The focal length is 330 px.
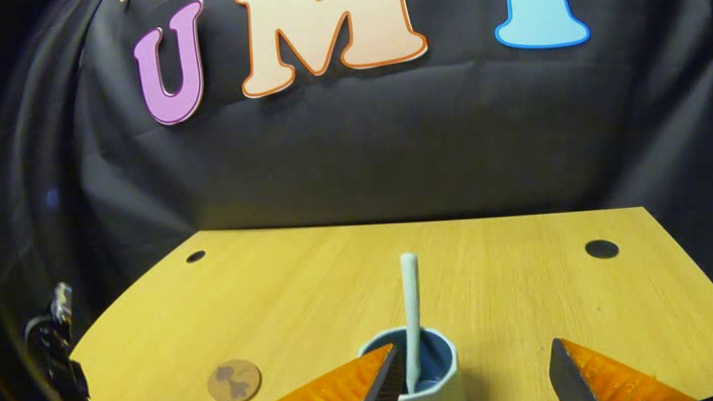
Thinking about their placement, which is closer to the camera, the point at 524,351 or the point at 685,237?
the point at 524,351

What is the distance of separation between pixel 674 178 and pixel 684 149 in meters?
0.072

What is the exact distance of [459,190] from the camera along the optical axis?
1.807ft

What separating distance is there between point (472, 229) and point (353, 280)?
0.723 ft

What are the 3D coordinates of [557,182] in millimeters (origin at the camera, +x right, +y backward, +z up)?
(349, -488, 40)

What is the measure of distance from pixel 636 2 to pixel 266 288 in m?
0.854

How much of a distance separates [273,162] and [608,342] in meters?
0.640

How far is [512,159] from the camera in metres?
0.496

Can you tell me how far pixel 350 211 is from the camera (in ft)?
2.089

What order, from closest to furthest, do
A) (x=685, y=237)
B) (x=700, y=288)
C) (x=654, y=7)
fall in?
(x=700, y=288) → (x=654, y=7) → (x=685, y=237)

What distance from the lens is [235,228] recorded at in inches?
30.23

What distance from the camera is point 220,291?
527mm

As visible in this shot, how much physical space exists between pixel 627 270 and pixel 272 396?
0.474m

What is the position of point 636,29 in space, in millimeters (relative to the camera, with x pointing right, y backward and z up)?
(439, -327, 361)

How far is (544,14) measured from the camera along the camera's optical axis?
0.380 m

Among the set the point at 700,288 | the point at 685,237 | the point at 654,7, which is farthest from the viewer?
the point at 685,237

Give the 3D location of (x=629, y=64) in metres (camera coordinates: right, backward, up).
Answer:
(0.435, -0.361, 0.286)

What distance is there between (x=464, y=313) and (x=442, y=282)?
0.073 m

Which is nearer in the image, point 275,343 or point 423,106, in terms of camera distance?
point 275,343

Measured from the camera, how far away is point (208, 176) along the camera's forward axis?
0.725 metres

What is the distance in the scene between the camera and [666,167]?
1.323 ft

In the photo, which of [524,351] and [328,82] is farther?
[328,82]

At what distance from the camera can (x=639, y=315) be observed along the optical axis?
0.750 ft
